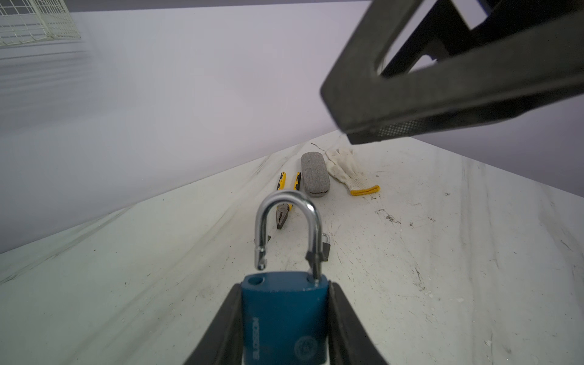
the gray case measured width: 0.063 meters
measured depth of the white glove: 0.532 meters
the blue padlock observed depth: 0.082 meters
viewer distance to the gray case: 0.465 meters
